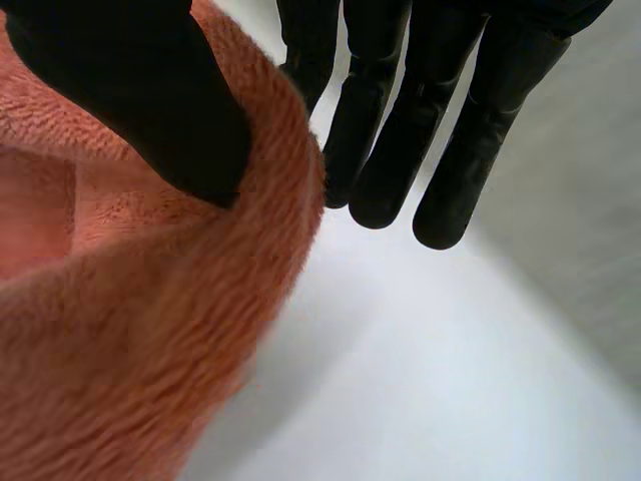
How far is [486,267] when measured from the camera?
46.7 centimetres

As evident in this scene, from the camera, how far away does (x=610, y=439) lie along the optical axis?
0.39 meters

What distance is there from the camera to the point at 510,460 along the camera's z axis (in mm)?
325

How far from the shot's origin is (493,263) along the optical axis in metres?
0.47

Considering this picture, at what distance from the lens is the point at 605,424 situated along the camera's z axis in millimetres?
403

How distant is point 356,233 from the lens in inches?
15.65
